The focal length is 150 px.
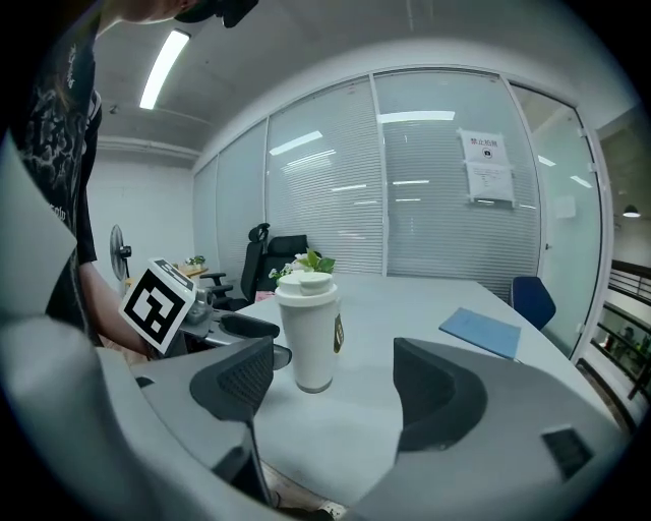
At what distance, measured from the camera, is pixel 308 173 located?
1141 millimetres

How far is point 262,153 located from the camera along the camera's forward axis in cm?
134.1

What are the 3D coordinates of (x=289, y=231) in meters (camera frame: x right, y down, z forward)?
(-0.340, -0.287, 1.307)

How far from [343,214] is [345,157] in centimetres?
43.5

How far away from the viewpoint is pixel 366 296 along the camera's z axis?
651 millimetres

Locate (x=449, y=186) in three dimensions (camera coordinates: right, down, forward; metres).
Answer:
(0.745, -0.479, 0.744)

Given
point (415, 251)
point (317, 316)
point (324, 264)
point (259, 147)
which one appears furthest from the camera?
point (259, 147)

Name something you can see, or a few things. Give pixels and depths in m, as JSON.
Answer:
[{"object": "cup", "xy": [310, 330], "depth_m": 0.190}]

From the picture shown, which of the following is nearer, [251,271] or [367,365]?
[367,365]

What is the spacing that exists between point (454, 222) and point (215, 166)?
3.00 metres

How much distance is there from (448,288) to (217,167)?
9.851 ft

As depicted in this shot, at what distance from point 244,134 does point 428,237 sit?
7.564 ft

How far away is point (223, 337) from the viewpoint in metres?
0.14

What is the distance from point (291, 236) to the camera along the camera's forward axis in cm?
120.6

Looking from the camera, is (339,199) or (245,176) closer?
(339,199)

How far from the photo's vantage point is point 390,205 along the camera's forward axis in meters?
0.93

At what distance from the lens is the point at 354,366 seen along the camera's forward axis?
10.84 inches

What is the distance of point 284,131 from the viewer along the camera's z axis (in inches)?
46.89
